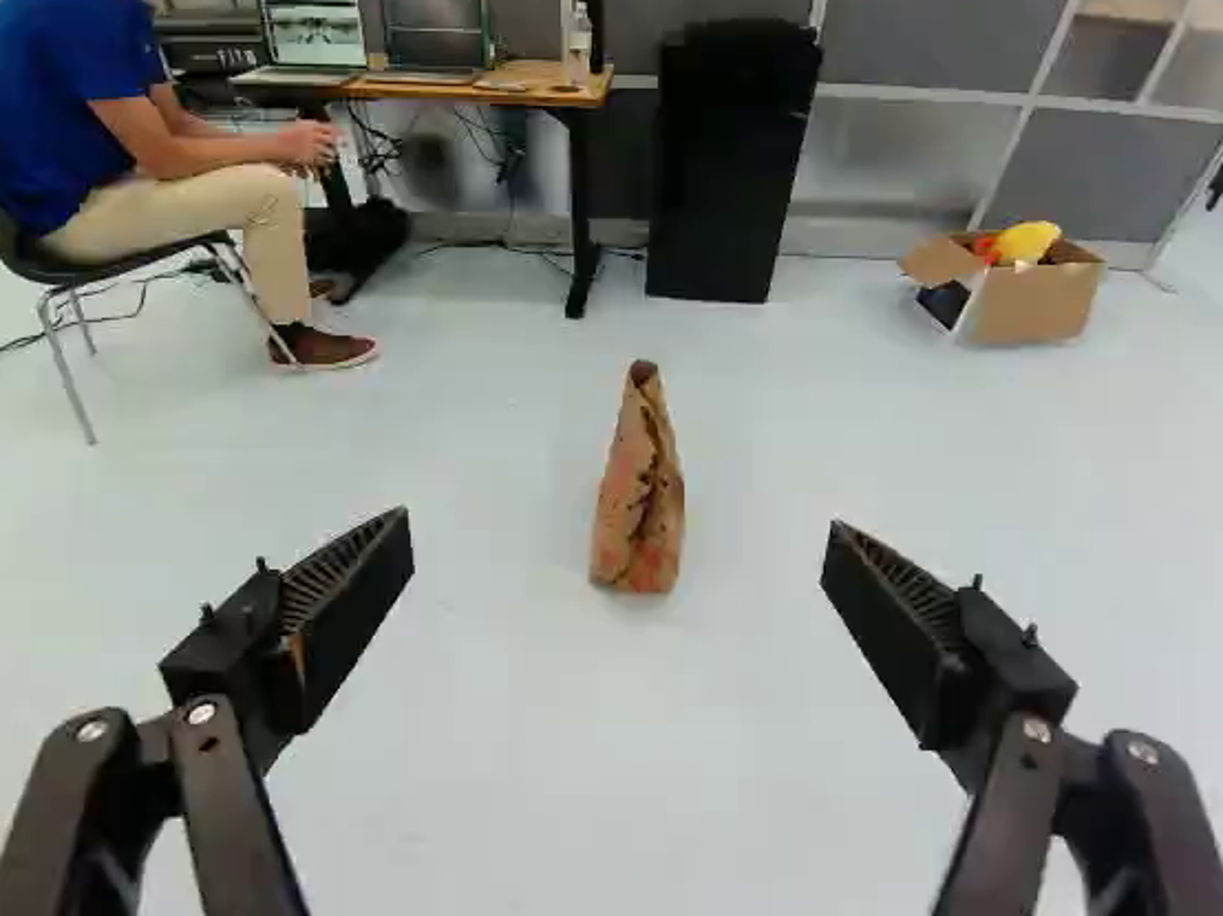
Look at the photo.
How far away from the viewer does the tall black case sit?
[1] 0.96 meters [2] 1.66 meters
[2] 1.66 meters
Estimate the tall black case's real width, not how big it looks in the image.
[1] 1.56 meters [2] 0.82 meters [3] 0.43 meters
[3] 0.43 meters
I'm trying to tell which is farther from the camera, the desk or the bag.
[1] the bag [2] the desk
[2] the desk
